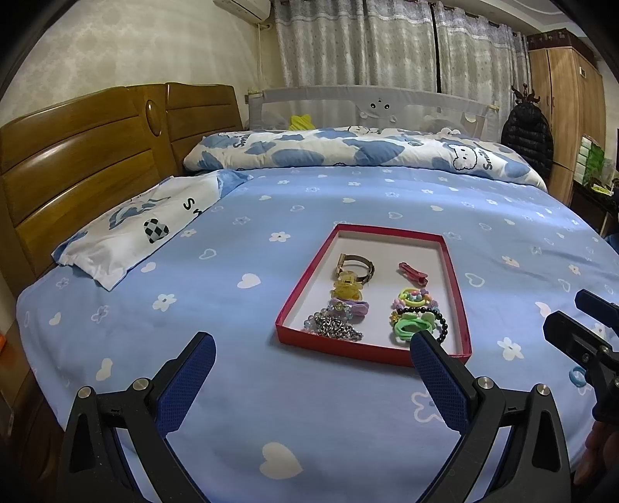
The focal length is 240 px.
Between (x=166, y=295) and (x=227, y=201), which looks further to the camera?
(x=227, y=201)

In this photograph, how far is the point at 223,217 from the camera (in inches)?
23.75

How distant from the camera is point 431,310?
26.7 centimetres

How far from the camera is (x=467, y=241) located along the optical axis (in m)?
0.43

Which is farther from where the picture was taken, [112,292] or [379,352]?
[112,292]

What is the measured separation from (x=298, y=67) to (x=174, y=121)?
1555 millimetres

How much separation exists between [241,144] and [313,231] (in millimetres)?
857

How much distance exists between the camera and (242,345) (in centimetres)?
25.6

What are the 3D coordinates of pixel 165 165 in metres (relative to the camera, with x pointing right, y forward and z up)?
(-0.688, 0.886, 0.463)

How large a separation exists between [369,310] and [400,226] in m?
0.27

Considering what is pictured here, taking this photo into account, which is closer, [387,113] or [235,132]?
[235,132]

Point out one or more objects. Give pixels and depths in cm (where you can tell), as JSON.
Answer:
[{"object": "small blue ring", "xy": [577, 377]}, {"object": "red hair clip", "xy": [413, 271], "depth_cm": 34.7}, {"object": "red tray", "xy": [306, 283], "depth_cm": 33.4}, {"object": "bed", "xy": [232, 406], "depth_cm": 18.9}, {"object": "purple scrunchie", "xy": [354, 308], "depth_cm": 28.1}, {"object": "yellow clip", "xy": [347, 288], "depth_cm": 31.0}]

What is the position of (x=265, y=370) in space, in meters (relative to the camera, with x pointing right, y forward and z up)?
(-0.049, 0.227, -0.109)

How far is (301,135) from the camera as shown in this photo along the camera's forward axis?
106.6 cm

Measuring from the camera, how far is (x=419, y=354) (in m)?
0.09

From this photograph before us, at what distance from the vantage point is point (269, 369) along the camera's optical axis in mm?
229

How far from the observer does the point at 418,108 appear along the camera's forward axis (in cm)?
130.8

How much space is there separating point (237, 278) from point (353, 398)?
258 millimetres
